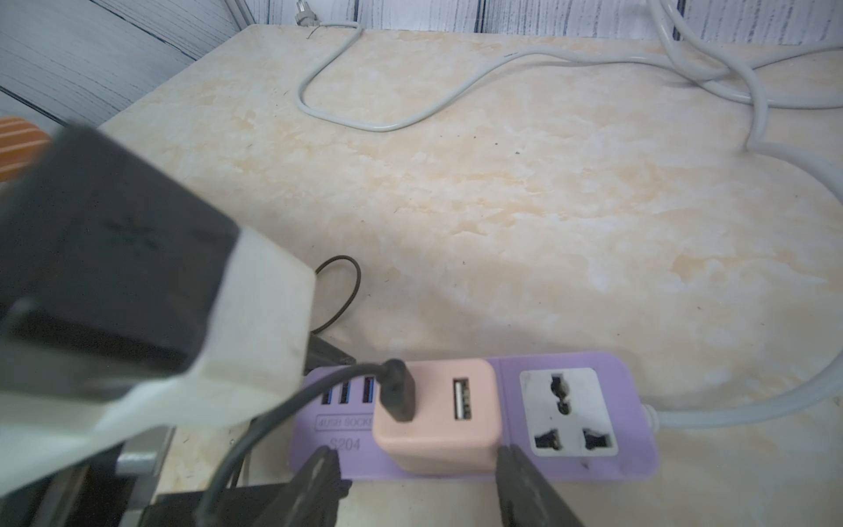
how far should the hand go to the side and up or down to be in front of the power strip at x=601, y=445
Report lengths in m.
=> right 0.068, down 0.014
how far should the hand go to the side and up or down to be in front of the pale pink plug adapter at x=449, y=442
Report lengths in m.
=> right 0.009, up 0.005
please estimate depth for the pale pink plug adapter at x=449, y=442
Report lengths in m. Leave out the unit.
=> 0.090
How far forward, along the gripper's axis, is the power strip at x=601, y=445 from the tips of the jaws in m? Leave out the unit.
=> 0.010
